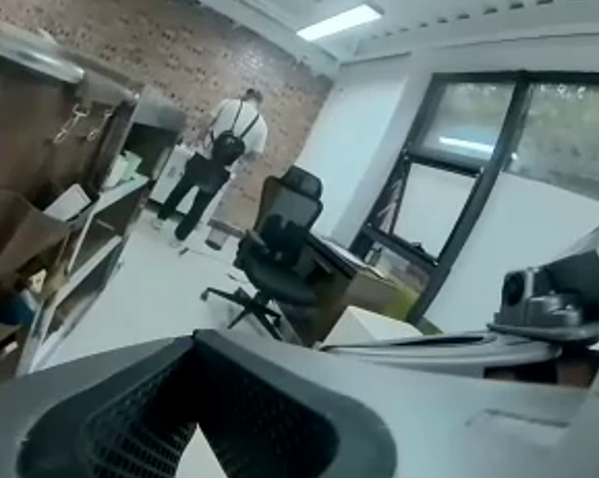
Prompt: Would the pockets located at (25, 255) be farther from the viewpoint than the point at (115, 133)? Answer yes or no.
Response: no

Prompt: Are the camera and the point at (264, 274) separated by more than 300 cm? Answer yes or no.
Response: no

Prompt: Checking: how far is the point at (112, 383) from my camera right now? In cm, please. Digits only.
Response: 6.9

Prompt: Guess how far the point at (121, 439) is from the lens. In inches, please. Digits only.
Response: 2.6

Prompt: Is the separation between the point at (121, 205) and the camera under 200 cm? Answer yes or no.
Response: yes

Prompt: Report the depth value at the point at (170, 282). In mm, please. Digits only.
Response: 2037

